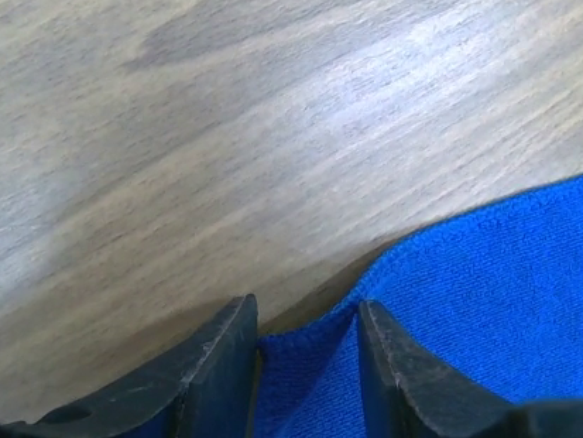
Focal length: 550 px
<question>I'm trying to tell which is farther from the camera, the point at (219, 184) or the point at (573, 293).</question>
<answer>the point at (573, 293)</answer>
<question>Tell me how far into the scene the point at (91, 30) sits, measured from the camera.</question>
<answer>approx. 13.9 centimeters</answer>
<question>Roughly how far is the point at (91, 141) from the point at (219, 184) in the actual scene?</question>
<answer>approx. 3.3 centimeters</answer>
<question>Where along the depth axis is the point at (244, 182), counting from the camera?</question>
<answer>approx. 15.0 centimeters</answer>
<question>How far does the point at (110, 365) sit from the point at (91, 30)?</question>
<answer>approx. 8.3 centimeters</answer>
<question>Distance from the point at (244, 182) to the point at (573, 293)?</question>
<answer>approx. 11.7 centimeters</answer>
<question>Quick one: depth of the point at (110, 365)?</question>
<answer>approx. 14.3 centimeters</answer>
